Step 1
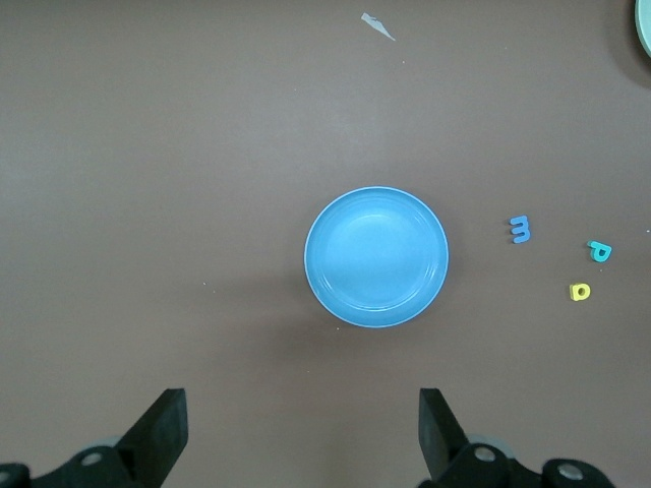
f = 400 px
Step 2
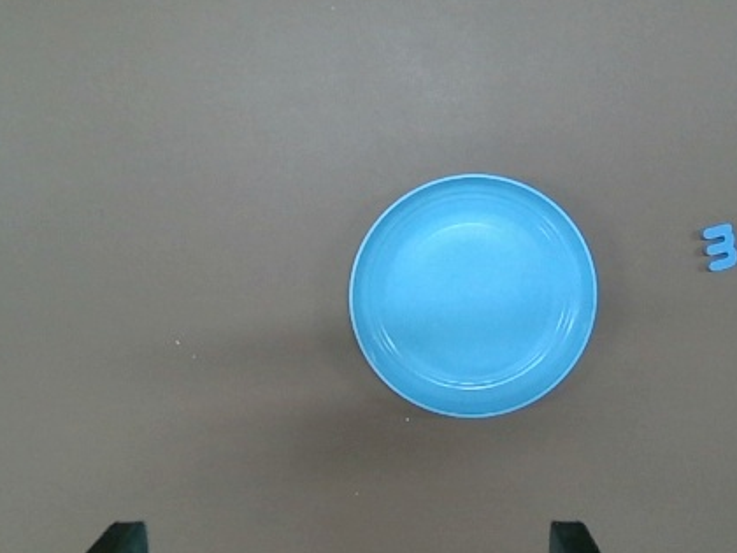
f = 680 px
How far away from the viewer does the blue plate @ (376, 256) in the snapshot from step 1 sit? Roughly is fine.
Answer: ~0.56 m.
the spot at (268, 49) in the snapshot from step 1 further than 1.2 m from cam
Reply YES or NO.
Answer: NO.
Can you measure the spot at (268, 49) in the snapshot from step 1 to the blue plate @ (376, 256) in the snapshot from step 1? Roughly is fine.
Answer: ~0.32 m.
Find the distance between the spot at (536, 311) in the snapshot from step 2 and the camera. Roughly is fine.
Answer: ~0.56 m.
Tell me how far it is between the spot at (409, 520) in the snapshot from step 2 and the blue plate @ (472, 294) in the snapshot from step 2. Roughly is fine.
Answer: ~0.21 m.
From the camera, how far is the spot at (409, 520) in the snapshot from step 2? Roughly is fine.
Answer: ~0.59 m.
